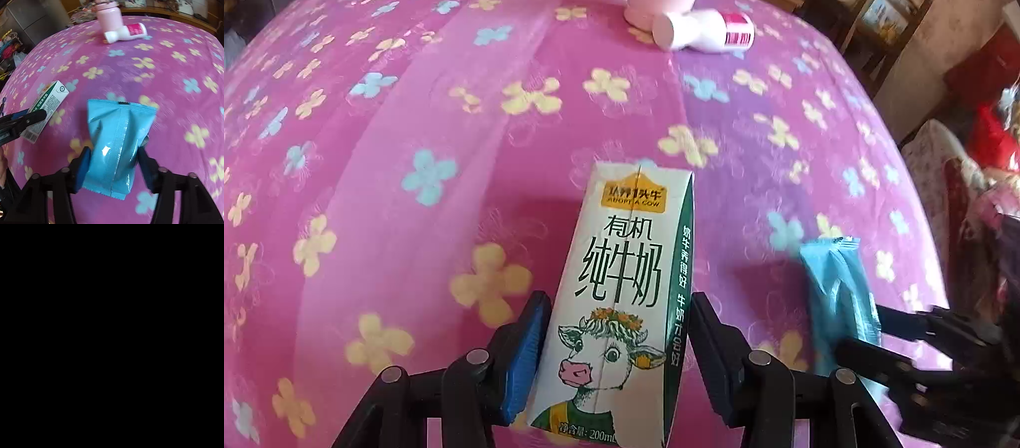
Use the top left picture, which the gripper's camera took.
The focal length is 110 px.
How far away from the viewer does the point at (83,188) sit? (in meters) 0.119
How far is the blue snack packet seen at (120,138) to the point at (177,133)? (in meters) 0.083
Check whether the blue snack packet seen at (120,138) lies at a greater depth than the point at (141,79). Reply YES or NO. NO
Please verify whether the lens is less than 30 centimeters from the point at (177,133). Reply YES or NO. YES
